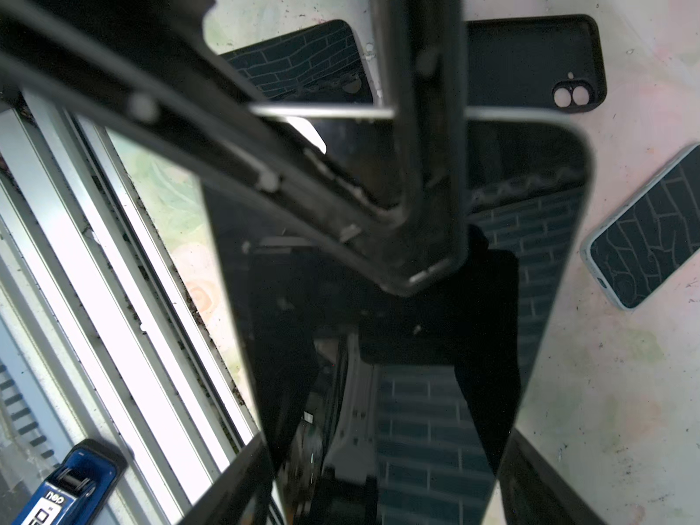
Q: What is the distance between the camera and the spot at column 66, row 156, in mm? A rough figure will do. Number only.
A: 243
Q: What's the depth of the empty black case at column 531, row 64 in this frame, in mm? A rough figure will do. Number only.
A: 243
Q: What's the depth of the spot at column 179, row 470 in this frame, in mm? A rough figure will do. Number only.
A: 240
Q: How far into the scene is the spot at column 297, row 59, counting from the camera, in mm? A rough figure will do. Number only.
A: 235
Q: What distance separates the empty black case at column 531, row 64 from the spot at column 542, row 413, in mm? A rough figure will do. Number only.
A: 287
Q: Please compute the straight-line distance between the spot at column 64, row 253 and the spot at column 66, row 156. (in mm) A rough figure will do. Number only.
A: 66
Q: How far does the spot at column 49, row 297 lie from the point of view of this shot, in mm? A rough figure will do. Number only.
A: 239
